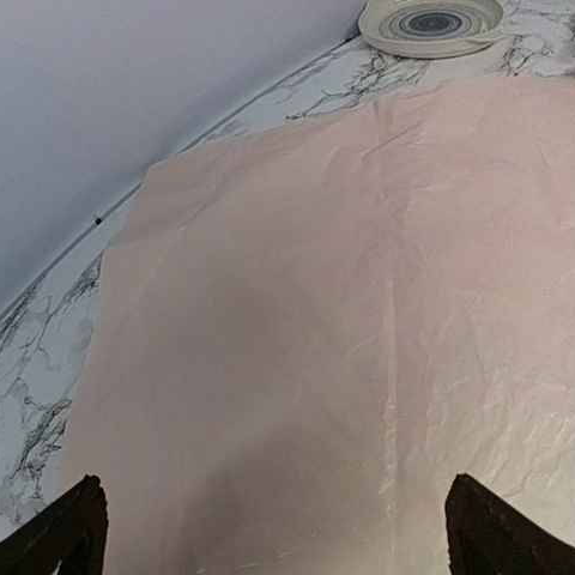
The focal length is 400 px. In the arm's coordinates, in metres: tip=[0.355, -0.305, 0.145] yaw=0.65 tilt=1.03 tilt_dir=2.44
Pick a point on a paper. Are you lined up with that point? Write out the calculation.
Paper: at (379, 300)
Spot straight below the gripper: (360, 510)
Error right in the picture ≈ 0.025 m
Error up in the picture ≈ 0.129 m
Picture right, in the arm's axes = (cos(yaw), sin(yaw)) = (cos(0.65), sin(0.65)) = (0.796, 0.605)
Picture up, in the arm's axes = (-sin(yaw), cos(yaw)) = (-0.605, 0.796)
Move = error right × picture right + error up × picture up = 0.025 × (0.796, 0.605) + 0.129 × (-0.605, 0.796) = (-0.058, 0.118) m
Goal = tip + move = (0.355, -0.305) + (-0.058, 0.118) = (0.297, -0.187) m
Distance to move = √((-0.058)² + 0.118²) = 0.131 m
Lined up (within 0.02 m)? 0.131 ≥ 0.02, so no
